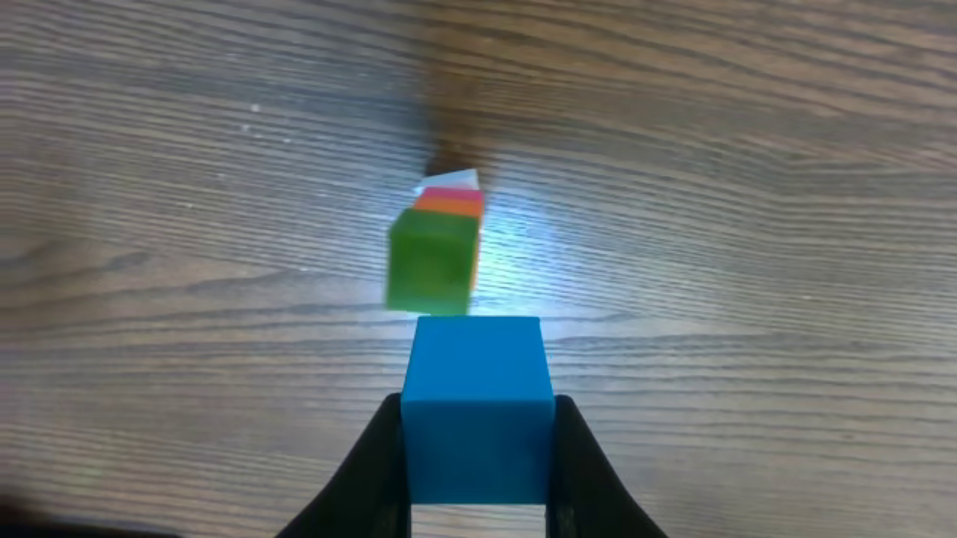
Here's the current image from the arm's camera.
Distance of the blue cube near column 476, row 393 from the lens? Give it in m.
0.09 m.
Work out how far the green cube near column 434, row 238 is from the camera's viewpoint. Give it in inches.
6 in.
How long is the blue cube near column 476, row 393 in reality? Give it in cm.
4 cm.
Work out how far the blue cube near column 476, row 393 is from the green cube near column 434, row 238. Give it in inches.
3 in.
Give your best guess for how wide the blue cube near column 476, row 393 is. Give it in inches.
1 in.
